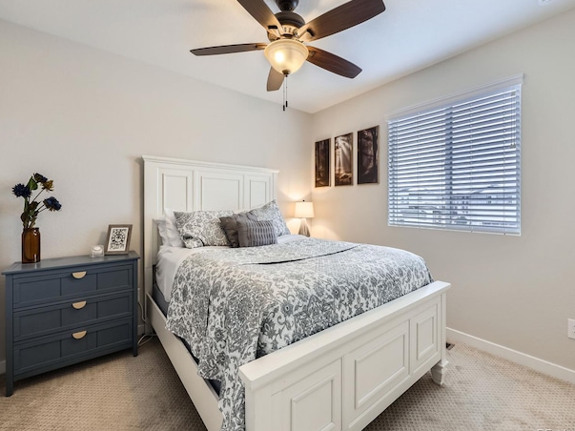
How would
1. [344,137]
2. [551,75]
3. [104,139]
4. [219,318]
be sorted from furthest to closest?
1. [344,137]
2. [104,139]
3. [551,75]
4. [219,318]

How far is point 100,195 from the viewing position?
7.92ft

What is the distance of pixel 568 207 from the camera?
184cm

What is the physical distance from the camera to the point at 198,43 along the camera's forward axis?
2233 millimetres

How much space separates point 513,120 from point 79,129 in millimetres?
3547

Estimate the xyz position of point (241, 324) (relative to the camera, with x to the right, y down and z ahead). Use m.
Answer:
(-0.19, 0.45, 1.12)

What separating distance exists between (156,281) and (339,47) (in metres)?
2.60

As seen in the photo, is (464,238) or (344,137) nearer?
(464,238)

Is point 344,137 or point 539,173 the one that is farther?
point 344,137

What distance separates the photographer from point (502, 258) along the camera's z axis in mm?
2167

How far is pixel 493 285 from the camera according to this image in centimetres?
222

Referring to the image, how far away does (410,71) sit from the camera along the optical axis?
2.68m

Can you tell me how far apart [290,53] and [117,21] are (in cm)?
142

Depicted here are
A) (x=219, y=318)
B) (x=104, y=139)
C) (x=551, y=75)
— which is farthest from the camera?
(x=104, y=139)

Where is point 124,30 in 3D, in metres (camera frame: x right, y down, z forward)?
(-1.26, -1.44, 2.10)

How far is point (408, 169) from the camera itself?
2814 millimetres

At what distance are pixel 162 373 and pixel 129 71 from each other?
260cm

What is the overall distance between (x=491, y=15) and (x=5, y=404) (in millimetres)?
4089

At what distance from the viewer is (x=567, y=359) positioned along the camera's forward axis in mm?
1858

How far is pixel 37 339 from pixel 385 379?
7.36ft

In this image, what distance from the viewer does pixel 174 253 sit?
7.24ft

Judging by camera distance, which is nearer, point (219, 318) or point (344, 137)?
point (219, 318)

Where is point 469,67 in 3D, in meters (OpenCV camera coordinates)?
(1.60, -1.30, 2.31)
